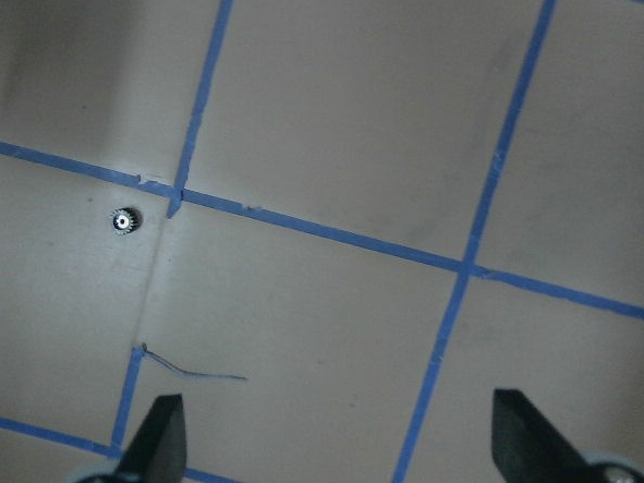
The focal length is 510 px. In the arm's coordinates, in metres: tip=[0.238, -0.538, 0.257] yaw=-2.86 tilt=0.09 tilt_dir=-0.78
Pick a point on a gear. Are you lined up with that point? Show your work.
Gear: at (124, 218)
Where the gripper would land: (326, 279)
Gap right in the image ~ -0.167 m
Gap up in the image ~ 0.055 m
Image right, in the arm's axes = (cos(yaw), sin(yaw)) = (cos(-2.86), sin(-2.86)) = (-0.961, -0.278)
Image up, in the arm's axes = (-sin(yaw), cos(yaw)) = (0.278, -0.961)
Move = gap right * image right + gap up * image up = -0.167 * (-0.961, -0.278) + 0.055 * (0.278, -0.961) = (0.176, -0.006) m
Goal = tip + move = (0.238, -0.538) + (0.176, -0.006) = (0.414, -0.544) m
Length of the move = sqrt(0.176**2 + (-0.006)**2) = 0.176 m
Lined up (within 0.02 m)? 0.176 >= 0.02, so no
